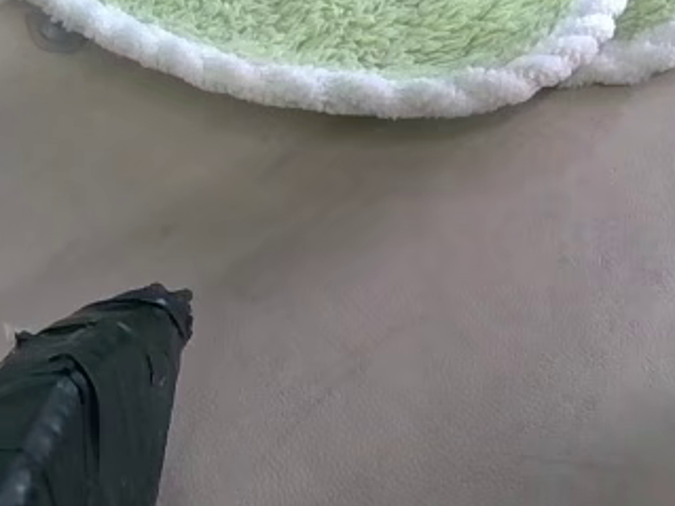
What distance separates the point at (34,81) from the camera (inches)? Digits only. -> 6.3
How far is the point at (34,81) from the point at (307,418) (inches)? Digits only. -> 3.7
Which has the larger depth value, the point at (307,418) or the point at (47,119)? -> point at (47,119)
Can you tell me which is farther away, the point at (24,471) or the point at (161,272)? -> point at (161,272)
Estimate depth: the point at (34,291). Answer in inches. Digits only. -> 5.0
